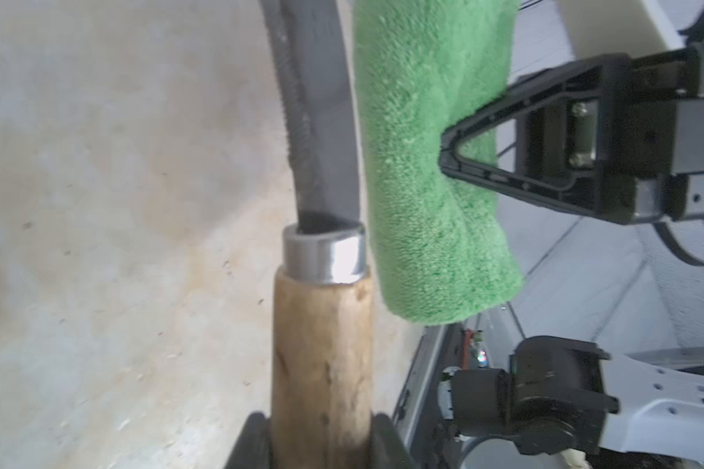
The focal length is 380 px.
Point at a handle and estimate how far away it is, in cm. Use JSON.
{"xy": [321, 370], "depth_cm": 6.6}
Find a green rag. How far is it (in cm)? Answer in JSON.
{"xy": [436, 14], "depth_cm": 14.4}
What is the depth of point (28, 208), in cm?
18.2
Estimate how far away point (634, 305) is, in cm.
58.4
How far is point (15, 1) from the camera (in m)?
0.202
